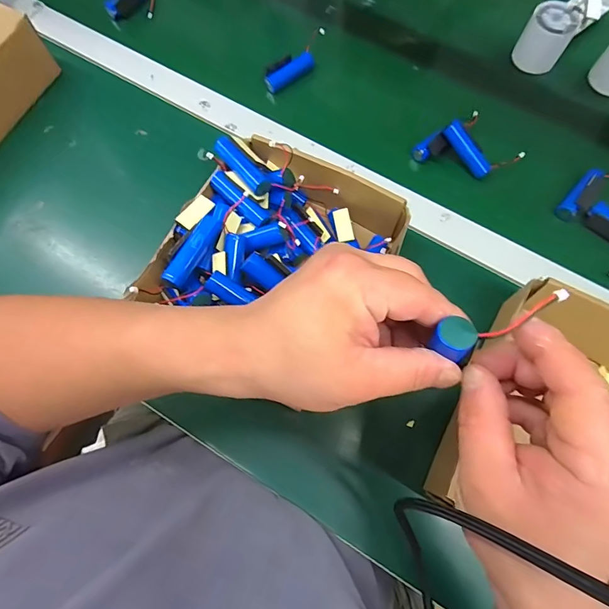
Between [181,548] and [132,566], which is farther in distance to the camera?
[181,548]

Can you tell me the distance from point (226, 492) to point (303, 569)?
0.076 meters

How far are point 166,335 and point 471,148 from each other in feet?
1.252

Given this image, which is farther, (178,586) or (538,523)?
(178,586)

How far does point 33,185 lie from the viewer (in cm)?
44.3

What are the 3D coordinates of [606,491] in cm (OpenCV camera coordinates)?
(10.8, 6.7, 14.0)

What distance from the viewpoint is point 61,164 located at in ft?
1.484

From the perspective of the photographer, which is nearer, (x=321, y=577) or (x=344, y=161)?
(x=321, y=577)

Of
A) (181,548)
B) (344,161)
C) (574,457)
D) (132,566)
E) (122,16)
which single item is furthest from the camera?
(122,16)

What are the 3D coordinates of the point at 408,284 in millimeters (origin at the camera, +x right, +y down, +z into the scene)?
(47, -9, 177)

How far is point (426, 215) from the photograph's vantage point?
42.4 cm

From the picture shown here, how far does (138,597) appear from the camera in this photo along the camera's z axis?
7.37 inches

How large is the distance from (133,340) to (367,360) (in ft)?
0.400

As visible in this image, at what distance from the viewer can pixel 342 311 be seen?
0.557 feet

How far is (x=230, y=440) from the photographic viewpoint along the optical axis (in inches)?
14.67

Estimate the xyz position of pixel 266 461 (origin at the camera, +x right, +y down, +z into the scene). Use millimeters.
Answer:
(-36, 149, 373)

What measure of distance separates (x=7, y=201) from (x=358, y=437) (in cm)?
46.3

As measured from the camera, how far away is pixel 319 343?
172 mm

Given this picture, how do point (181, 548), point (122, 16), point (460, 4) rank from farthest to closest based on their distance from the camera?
point (460, 4)
point (122, 16)
point (181, 548)

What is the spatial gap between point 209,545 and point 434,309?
0.647 ft

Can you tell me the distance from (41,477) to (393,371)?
0.207 m

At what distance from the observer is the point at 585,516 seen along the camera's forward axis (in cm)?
14.2

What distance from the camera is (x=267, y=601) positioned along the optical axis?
23.4 centimetres
